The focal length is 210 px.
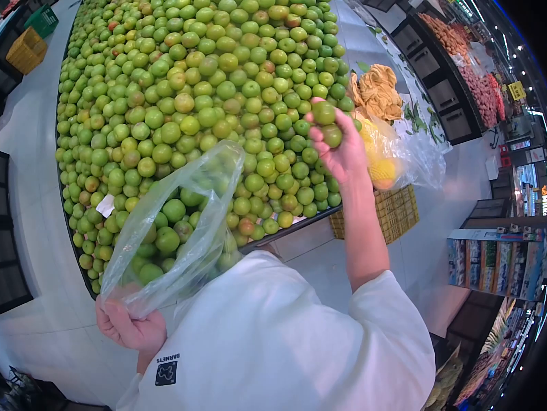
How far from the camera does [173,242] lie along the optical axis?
0.29 metres

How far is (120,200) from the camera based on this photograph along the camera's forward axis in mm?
357

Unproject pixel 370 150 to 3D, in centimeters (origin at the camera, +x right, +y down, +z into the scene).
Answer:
(26.6, -14.7, 51.4)

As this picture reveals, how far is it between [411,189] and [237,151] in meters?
1.27

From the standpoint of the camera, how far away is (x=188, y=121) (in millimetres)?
340

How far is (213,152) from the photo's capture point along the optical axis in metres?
0.26

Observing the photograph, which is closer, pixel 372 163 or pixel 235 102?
pixel 235 102

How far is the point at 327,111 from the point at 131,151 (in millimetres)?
359

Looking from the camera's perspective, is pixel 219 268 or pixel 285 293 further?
pixel 219 268

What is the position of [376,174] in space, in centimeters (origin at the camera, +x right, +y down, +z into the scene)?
(27.4, -8.1, 50.4)

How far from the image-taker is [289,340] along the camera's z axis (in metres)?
0.20

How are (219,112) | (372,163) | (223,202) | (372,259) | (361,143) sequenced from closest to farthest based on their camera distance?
1. (223,202)
2. (361,143)
3. (372,259)
4. (219,112)
5. (372,163)

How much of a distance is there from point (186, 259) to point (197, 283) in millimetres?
142

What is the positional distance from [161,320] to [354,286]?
13.72 inches

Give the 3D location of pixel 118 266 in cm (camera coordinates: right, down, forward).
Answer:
(-15.4, 6.2, 16.2)

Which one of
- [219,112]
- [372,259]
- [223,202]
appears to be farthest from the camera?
[219,112]

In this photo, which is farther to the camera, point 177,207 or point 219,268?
point 219,268

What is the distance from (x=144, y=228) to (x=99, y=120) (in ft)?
1.13

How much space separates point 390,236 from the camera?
103.3cm

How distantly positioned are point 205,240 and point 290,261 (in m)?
1.29

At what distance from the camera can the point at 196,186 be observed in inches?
13.06

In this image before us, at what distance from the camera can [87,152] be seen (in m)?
0.31

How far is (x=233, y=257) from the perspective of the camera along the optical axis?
39.1 centimetres
